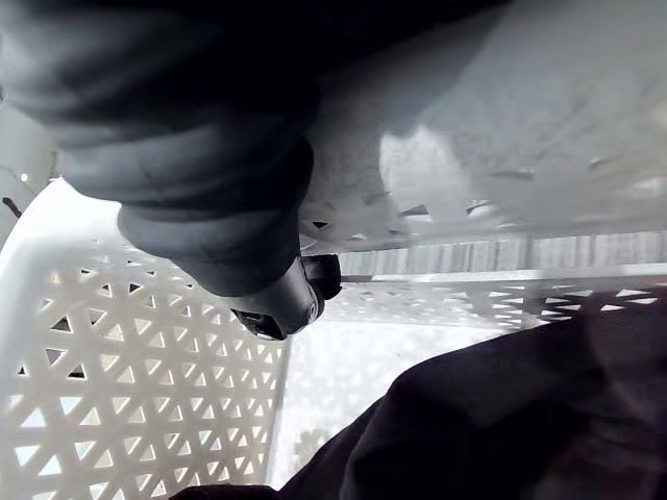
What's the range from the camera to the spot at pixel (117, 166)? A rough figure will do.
Looks like 2 inches.
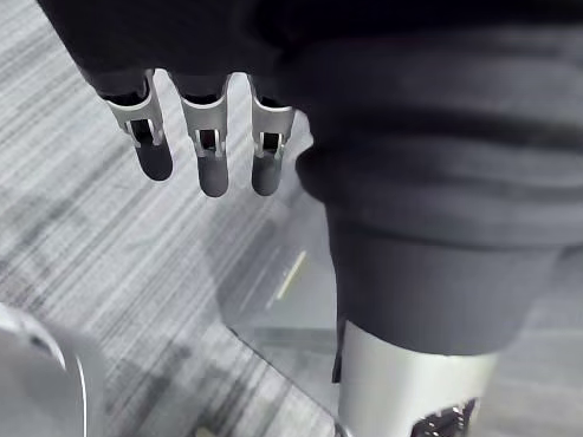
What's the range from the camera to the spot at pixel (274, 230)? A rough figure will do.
Looks like 27 inches.
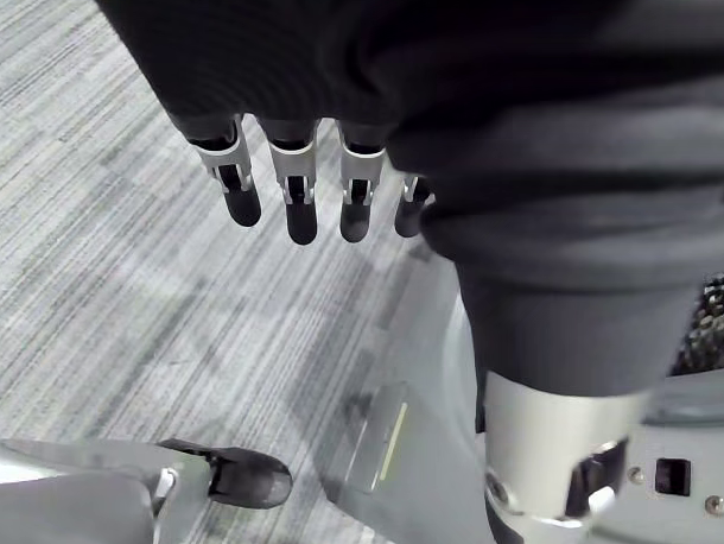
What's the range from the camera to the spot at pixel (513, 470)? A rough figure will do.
Looks like 3 inches.
